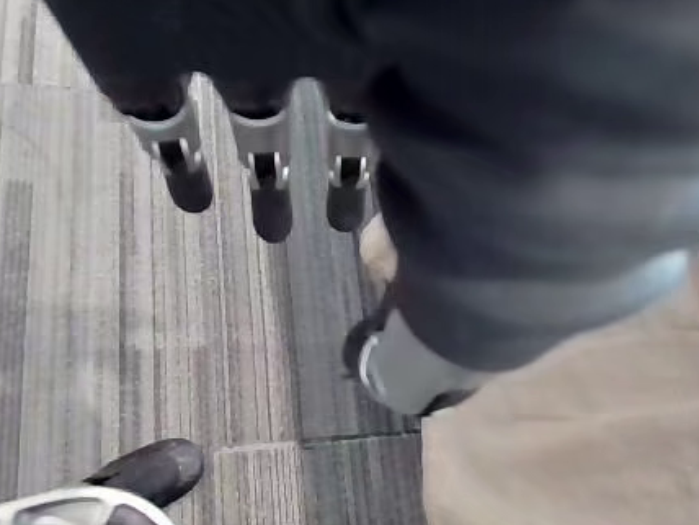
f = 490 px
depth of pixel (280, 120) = 14.8 cm
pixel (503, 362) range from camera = 8.9 cm
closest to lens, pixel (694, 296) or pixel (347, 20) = Pixel (347, 20)
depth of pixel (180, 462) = 49.9 cm
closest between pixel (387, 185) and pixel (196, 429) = Pixel (387, 185)
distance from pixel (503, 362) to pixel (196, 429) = 51.3 cm
